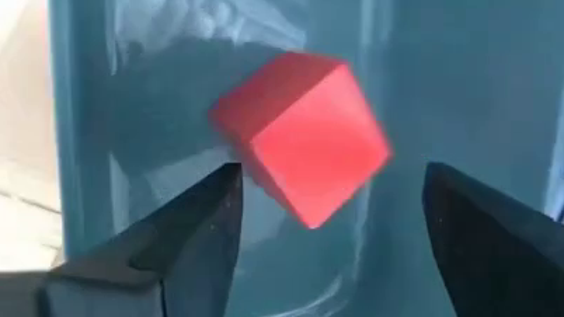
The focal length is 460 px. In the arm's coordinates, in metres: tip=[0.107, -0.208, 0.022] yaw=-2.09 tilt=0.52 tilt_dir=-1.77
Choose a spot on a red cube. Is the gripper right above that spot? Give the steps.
Red cube: at (303, 138)
Going straight down, the gripper lands at: (325, 179)
Error right in the picture ≈ -0.006 m
Error up in the picture ≈ 0.011 m
Picture right, in the arm's axes = (cos(yaw), sin(yaw)) = (cos(-2.09), sin(-2.09)) = (-0.496, -0.868)
Picture up, in the arm's axes = (-sin(yaw), cos(yaw)) = (0.868, -0.496)
Move = error right · picture right + error up · picture up = -0.006 · (-0.496, -0.868) + 0.011 · (0.868, -0.496) = (0.013, 0.000) m
New position = tip + move = (0.107, -0.208) + (0.013, 0.000) = (0.120, -0.208) m
Length of the move = √(0.013² + 0.000²) = 0.013 m
Lined up (within 0.02 m)? 0.013 < 0.02, so yes
